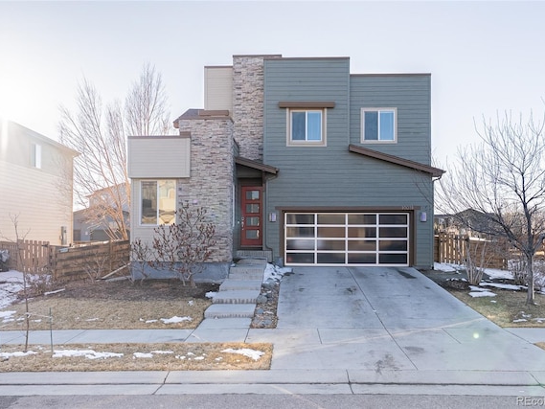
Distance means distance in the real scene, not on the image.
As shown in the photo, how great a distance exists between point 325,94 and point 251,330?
1000 centimetres

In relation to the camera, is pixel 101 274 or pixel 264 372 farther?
pixel 101 274

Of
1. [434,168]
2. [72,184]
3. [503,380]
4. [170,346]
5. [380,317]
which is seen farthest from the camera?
[72,184]

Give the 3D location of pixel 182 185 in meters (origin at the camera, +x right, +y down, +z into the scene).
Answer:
(-2.93, -0.62, 12.56)

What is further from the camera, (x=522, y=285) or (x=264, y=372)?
(x=522, y=285)

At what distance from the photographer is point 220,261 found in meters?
12.2

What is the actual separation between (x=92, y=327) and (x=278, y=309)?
4.09 meters

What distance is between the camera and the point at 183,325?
8.19 m

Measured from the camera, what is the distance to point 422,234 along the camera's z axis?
47.3 feet

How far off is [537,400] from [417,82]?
12.6 m

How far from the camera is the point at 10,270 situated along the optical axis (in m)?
16.1

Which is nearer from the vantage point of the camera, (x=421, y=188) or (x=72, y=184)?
(x=421, y=188)

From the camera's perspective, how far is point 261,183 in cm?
1477

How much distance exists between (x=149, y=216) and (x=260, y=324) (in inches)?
246

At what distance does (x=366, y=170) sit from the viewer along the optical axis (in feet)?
47.7

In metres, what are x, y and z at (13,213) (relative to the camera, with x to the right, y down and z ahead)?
(-12.12, 0.40, 18.08)

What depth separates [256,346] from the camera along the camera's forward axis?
6812mm

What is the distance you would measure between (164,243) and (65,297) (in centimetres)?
304

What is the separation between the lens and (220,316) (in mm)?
8772

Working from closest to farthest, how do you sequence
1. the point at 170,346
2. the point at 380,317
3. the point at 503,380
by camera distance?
the point at 503,380 → the point at 170,346 → the point at 380,317

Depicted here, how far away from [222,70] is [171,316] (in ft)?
37.3

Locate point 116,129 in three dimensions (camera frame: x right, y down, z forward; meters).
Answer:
(-7.30, -3.50, 18.05)

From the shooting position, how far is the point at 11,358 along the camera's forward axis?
628 cm
